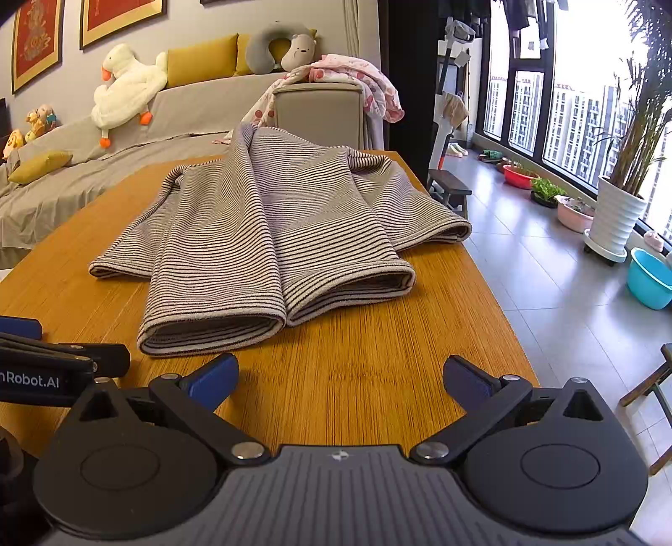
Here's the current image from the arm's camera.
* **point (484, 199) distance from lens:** 75.9 inches
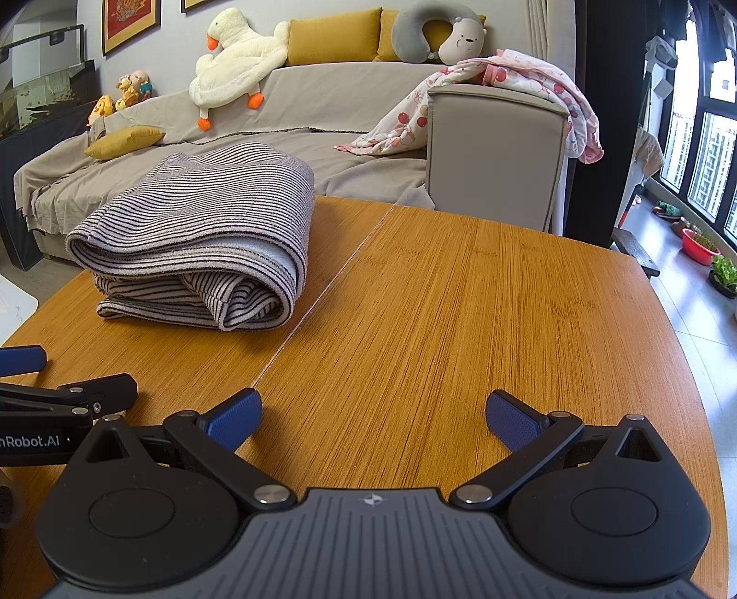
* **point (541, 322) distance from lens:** 8.1 inches
